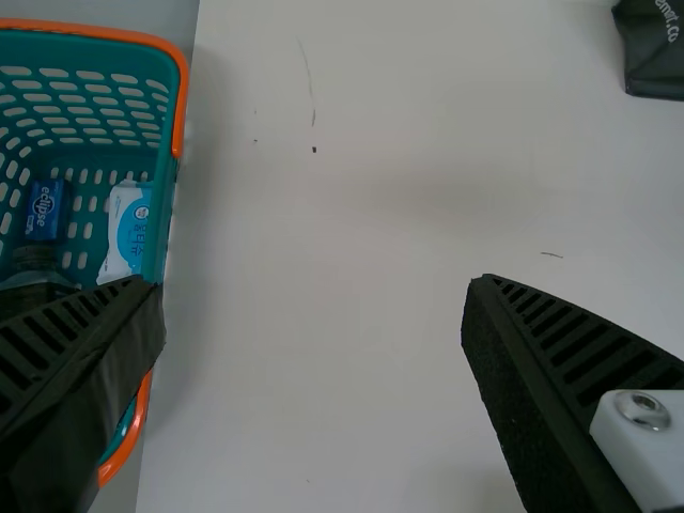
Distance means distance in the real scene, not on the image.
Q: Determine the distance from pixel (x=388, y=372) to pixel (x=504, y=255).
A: Estimated: 162 millimeters.
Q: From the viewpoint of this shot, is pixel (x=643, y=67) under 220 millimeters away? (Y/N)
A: N
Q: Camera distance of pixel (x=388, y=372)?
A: Around 367 millimeters.
